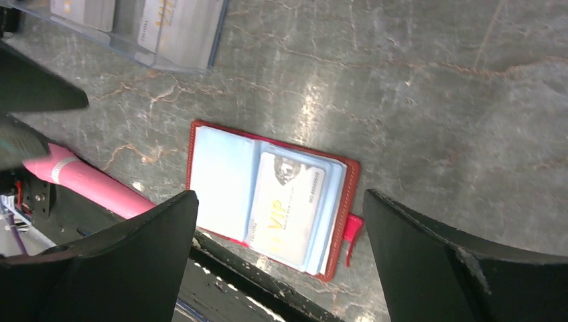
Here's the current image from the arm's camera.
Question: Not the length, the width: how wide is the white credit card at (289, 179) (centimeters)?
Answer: Something like 5.3 cm.

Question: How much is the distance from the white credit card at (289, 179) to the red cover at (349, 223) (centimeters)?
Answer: About 5.7 cm, straight-line.

